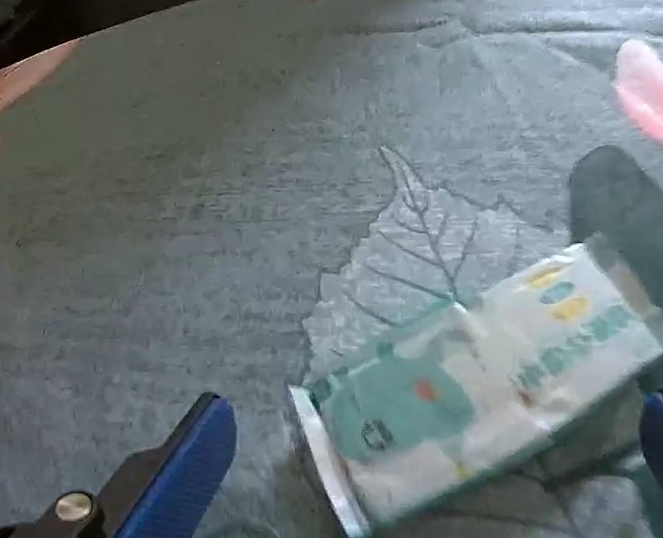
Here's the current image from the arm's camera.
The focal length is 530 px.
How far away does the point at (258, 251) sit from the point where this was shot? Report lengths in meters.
0.171m.
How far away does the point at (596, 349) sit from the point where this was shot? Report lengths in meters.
0.115m.
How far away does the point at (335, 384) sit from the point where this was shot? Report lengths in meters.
0.127m.
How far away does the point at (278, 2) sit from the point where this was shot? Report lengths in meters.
0.257m.
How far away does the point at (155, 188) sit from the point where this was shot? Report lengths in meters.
0.200m.
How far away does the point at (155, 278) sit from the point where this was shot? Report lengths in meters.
0.176m.
